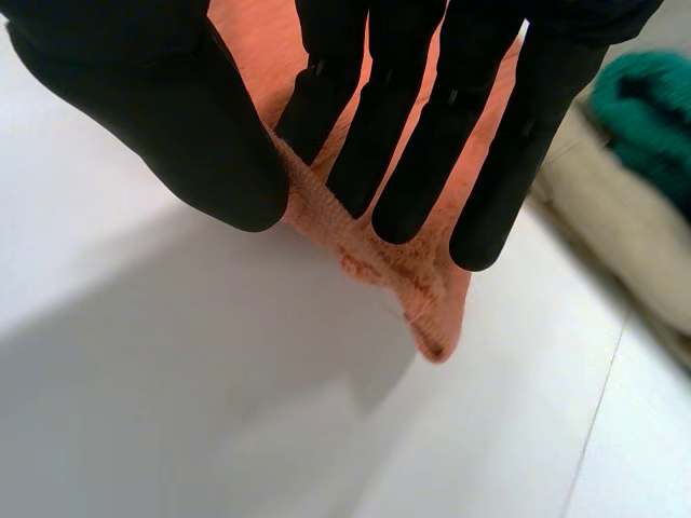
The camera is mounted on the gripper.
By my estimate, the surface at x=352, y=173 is 134 mm from the camera.
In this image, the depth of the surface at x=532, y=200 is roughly 256 mm.
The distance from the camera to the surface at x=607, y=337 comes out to 233 mm.
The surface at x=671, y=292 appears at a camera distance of 218 mm.
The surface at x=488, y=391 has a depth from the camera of 198 mm.
